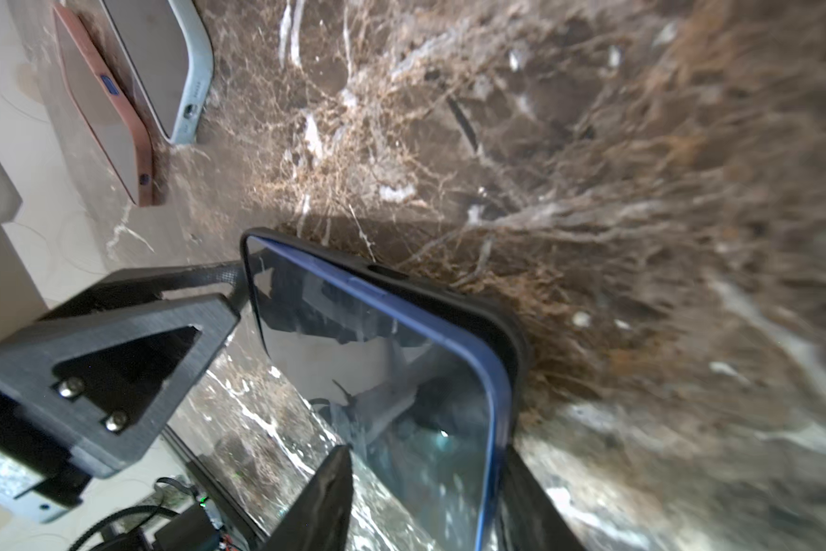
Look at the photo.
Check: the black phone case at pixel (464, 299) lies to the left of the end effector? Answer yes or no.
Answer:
No.
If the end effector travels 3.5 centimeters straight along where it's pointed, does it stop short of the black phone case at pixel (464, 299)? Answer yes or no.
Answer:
No.
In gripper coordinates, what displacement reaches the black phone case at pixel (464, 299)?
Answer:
Right: 1.4 centimeters, up: 3.9 centimeters, forward: 2.2 centimeters.
